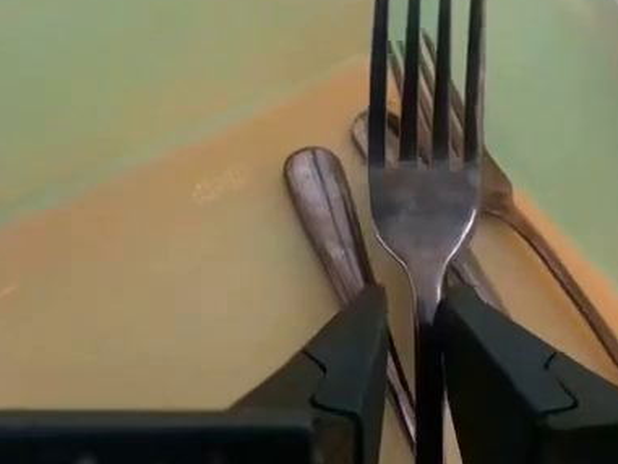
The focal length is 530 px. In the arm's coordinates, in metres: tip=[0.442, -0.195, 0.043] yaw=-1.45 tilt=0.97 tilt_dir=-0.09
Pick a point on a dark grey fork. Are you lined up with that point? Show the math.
Dark grey fork: at (424, 167)
Where the gripper would land if lowered straight down: (412, 308)
Gap right in the picture ~ -0.003 m
Gap up in the picture ~ 0.023 m
Picture right, in the arm's axes = (cos(yaw), sin(yaw)) = (cos(-1.45), sin(-1.45)) = (0.121, -0.993)
Picture up, in the arm's axes = (-sin(yaw), cos(yaw)) = (0.993, 0.121)
Move = gap right * picture right + gap up * picture up = -0.003 * (0.121, -0.993) + 0.023 * (0.993, 0.121) = (0.022, 0.006) m
Goal = tip + move = (0.442, -0.195) + (0.022, 0.006) = (0.464, -0.189) m
Distance to move = sqrt(0.022**2 + 0.006**2) = 0.023 m
Lined up (within 0.02 m)? 0.023 >= 0.02, so no
